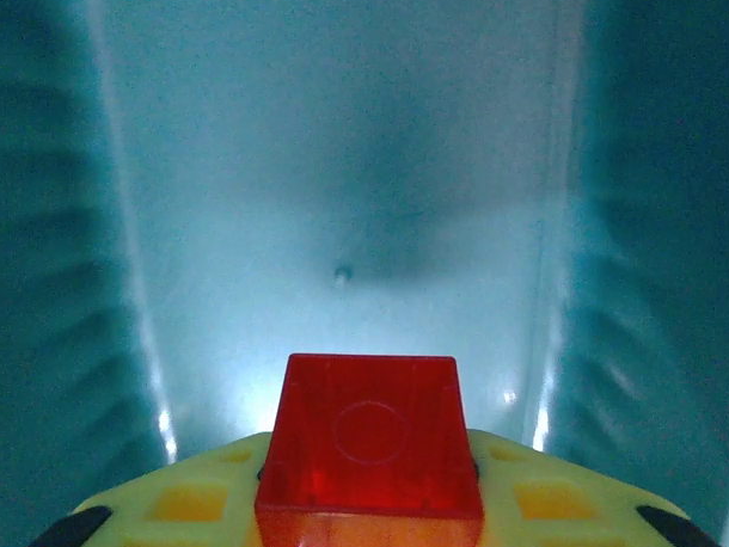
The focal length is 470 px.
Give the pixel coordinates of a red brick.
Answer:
(367,450)

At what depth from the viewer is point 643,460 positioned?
0.386 feet

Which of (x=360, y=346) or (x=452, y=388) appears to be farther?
(x=360, y=346)

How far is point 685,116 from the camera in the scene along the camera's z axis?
104 mm

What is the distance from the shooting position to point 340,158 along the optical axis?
0.131 meters

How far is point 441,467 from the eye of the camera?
2.84 inches

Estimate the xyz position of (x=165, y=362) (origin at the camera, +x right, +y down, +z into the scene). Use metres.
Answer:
(-0.067, 0.030, 0.155)

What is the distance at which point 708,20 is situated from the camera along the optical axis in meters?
0.097

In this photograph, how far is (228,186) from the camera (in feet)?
0.449

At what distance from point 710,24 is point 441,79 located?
57 millimetres

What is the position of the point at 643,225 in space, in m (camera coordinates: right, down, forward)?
(0.069, -0.012, 0.116)

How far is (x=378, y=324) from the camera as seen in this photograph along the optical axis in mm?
147

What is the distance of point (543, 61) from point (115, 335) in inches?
5.64

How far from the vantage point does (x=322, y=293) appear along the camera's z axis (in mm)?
145

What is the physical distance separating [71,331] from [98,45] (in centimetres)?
7.7

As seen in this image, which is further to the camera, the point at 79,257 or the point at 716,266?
the point at 79,257

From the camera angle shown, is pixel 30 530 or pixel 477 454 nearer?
pixel 477 454

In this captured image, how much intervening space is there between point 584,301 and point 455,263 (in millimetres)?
38
